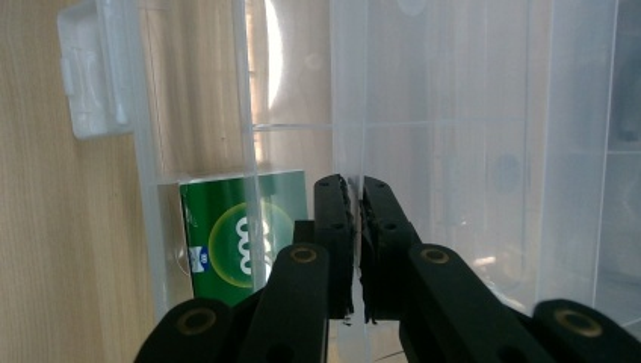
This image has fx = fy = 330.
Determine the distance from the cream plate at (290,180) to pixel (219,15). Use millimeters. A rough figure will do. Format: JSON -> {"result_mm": null}
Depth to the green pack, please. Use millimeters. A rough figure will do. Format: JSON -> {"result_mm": 192}
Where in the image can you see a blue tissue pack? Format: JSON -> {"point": null}
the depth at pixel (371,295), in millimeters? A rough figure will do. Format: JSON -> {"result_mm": 81}
